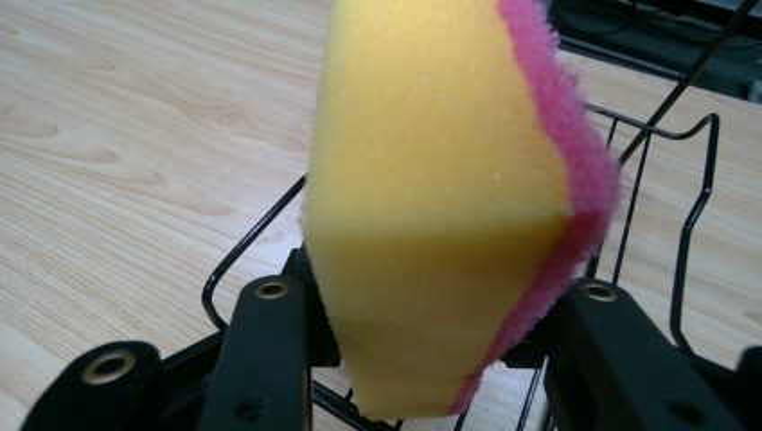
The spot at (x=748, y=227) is 0.0 cm above the table.
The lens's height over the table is 17.4 cm.
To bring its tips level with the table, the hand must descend 7.6 cm.
